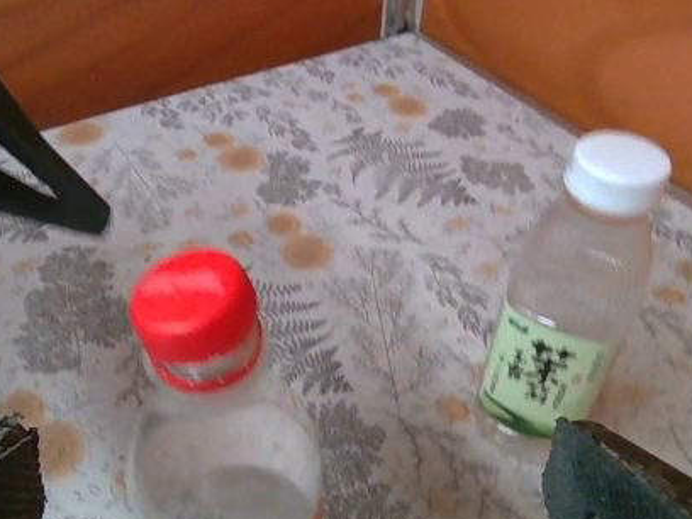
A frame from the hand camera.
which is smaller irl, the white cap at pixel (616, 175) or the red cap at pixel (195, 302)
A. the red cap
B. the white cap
A.
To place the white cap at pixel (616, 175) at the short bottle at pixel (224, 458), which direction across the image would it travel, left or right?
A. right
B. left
B.
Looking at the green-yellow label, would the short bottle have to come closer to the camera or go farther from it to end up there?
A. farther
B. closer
A.
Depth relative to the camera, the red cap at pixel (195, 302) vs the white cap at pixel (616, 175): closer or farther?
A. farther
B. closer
B.
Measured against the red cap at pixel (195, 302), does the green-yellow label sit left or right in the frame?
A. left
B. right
B.
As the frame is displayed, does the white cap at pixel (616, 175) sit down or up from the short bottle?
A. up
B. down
A.
